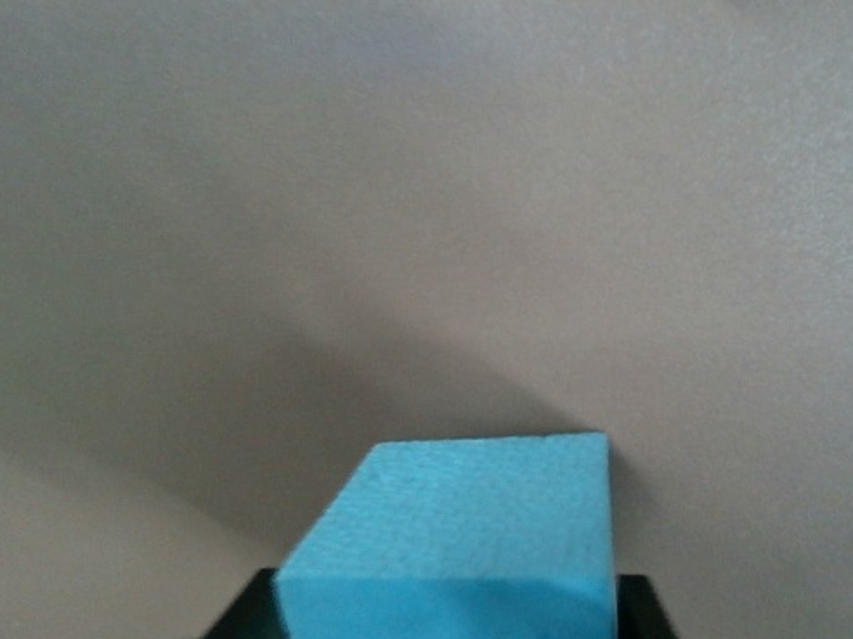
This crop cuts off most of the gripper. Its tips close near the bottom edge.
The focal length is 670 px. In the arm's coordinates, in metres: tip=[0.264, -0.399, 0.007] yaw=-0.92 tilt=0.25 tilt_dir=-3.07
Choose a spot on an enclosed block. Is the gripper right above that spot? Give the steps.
Enclosed block: pixel (458, 615)
Where the gripper would land: (453, 617)
Error right in the image ~ 0.010 m
Error up in the image ~ 0.034 m
Image right, in the arm's axes = (cos(yaw), sin(yaw)) = (cos(-0.92), sin(-0.92)) = (0.606, -0.796)
Image up, in the arm's axes = (-sin(yaw), cos(yaw)) = (0.796, 0.606)
Move = error right * image right + error up * image up = 0.010 * (0.606, -0.796) + 0.034 * (0.796, 0.606) = (0.033, 0.013) m
Target = tip + move = (0.264, -0.399) + (0.033, 0.013) = (0.297, -0.386) m
Length of the move = sqrt(0.033**2 + 0.013**2) = 0.035 m
Lined up (within 0.02 m)? 0.035 >= 0.02, so no
